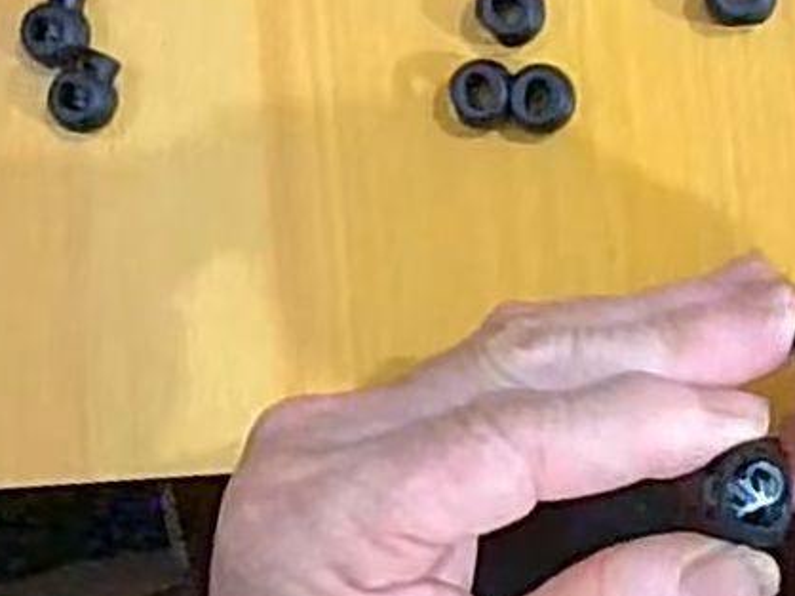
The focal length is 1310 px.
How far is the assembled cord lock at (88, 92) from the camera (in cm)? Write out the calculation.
Edge pixels: (84, 49), (84, 136)
Actual size ~ 2.4 cm
Size in pixels = 136 - 49 = 87 px
Distance = focal length * actual size / size in pixels = 1310 * 2.4 / 87 = 36.1 cm
